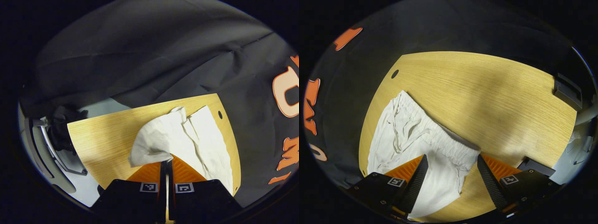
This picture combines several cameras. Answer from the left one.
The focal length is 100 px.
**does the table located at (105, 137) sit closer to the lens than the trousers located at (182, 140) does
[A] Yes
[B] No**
A

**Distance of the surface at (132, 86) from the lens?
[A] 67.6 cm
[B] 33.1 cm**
A

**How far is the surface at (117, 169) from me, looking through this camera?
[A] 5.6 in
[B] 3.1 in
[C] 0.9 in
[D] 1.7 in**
A

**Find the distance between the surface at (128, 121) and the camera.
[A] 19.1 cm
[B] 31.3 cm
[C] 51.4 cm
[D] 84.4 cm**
A

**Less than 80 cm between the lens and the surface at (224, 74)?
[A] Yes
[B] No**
A

